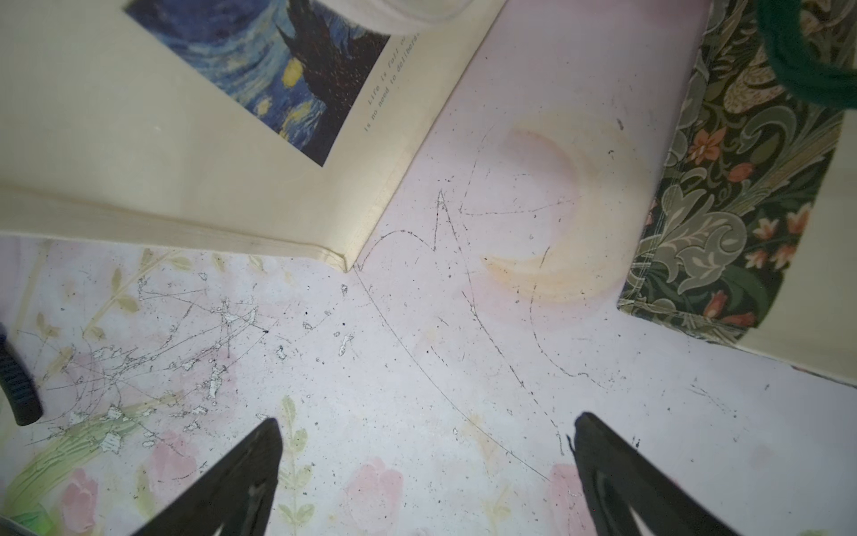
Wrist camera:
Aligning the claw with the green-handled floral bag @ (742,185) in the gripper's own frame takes 193 millimeters to the right and 45 millimeters up.
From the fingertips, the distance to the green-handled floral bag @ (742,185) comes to 233 millimeters.
